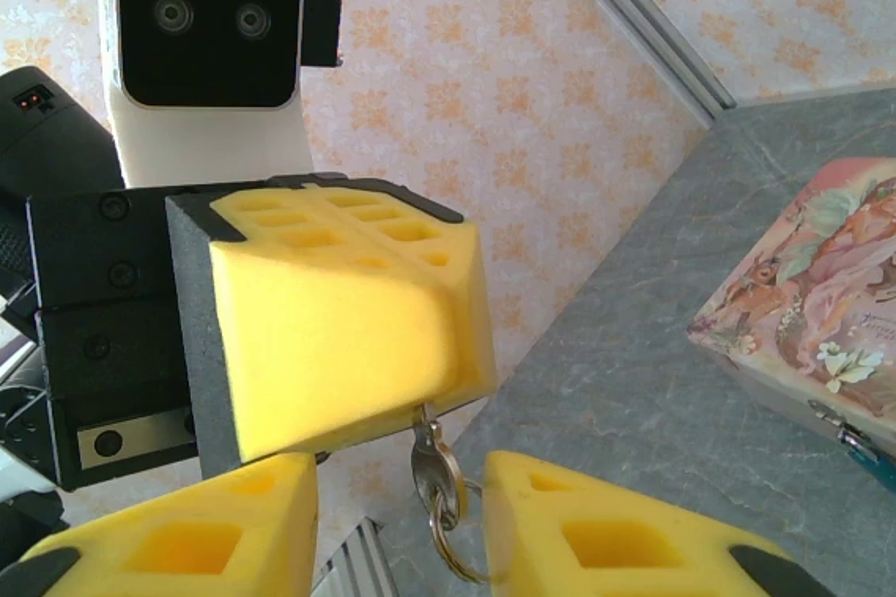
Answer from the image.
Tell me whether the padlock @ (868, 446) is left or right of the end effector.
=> right
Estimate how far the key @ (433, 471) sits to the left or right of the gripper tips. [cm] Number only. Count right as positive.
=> 0.5
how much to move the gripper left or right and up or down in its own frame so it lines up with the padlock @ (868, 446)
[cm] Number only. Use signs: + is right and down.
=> [25.9, 17.3]
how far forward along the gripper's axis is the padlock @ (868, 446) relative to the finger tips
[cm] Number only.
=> 18.6
